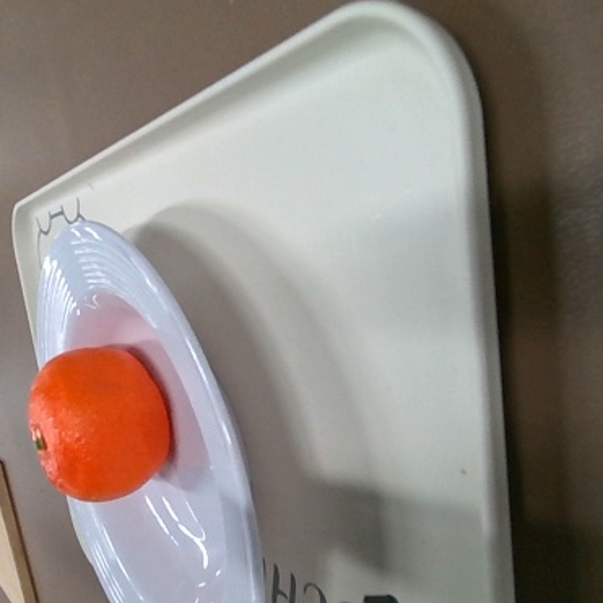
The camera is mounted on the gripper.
Q: Would you say the orange is wider than 8.8cm?
A. Yes B. No
A: B
Q: how far the plate at (184,587) from the orange at (99,423)
A. 10.2cm B. 17.3cm C. 6.0cm
A: A
Q: At what distance from the camera does the plate appear?
A. 53.6cm B. 31.9cm
A: B
